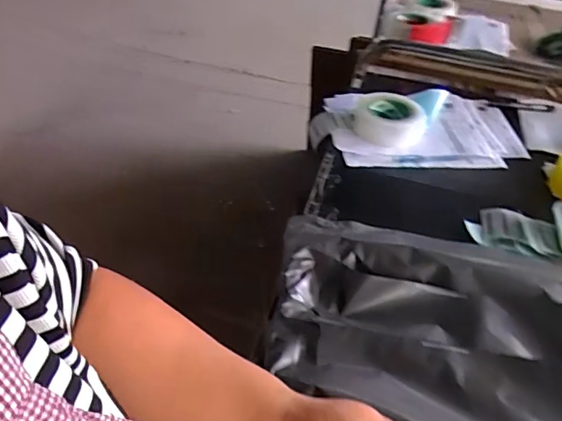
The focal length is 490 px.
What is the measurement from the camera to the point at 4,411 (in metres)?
0.20

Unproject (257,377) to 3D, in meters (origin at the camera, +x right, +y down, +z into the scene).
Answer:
(-0.018, 0.124, 0.365)

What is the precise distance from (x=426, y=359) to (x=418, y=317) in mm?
71

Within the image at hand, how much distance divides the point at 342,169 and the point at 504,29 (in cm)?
66.5

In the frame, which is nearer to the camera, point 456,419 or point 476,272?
point 456,419

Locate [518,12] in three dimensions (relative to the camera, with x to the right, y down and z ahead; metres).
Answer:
(0.647, -0.542, 1.388)

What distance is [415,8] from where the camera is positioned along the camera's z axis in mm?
1287

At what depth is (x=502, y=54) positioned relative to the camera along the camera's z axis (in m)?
1.17

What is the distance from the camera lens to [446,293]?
24.21 inches

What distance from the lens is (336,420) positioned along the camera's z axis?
0.32m

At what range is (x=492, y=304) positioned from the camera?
60.2cm

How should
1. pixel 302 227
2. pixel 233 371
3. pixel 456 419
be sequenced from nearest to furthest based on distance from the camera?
1. pixel 233 371
2. pixel 456 419
3. pixel 302 227

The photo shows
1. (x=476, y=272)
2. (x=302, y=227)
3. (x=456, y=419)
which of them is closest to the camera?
(x=456, y=419)

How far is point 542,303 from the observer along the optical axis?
0.60 m

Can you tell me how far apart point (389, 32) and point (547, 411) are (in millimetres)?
988

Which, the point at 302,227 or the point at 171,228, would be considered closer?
the point at 302,227

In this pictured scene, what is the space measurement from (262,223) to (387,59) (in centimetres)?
96.8

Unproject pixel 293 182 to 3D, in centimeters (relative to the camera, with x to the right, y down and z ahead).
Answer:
(4.6, -11.3, 197.7)

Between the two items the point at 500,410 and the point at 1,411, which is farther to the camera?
the point at 500,410

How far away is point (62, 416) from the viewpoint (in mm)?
231

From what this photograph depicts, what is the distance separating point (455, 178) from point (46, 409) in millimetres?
797

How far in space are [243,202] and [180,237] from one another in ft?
0.99

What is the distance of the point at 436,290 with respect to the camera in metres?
0.62
